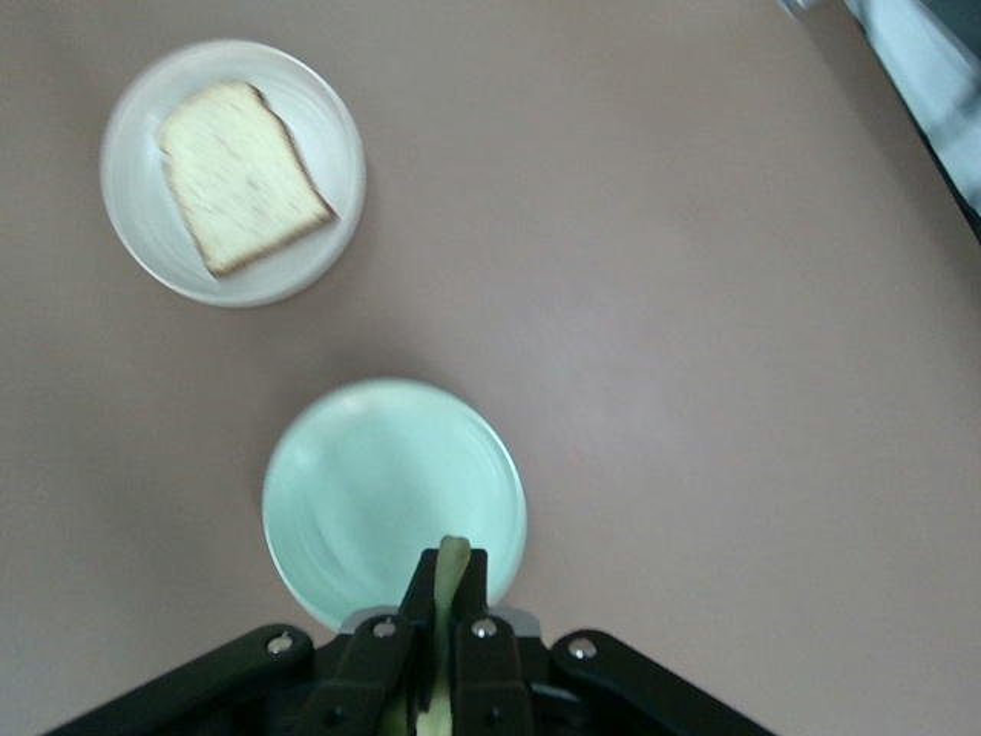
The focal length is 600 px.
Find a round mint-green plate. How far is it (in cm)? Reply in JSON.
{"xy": [390, 466], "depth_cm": 46.4}
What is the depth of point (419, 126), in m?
0.469
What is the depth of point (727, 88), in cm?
46.4
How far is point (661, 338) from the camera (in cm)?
46.8
